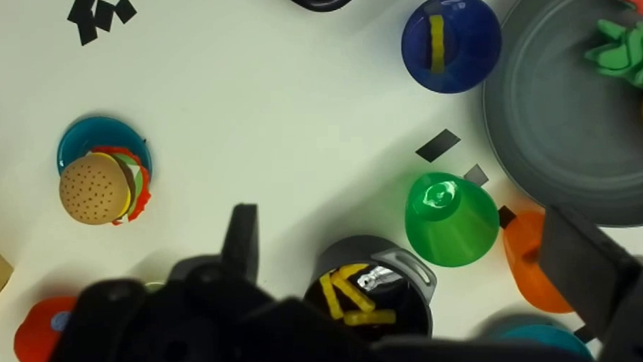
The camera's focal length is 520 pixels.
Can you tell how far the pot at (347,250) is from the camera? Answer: It's 487 millimetres away.
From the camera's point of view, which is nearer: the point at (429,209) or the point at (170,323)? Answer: Should be the point at (170,323).
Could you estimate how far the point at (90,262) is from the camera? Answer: Estimated at 556 millimetres.
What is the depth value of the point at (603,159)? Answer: Maybe 507 millimetres.
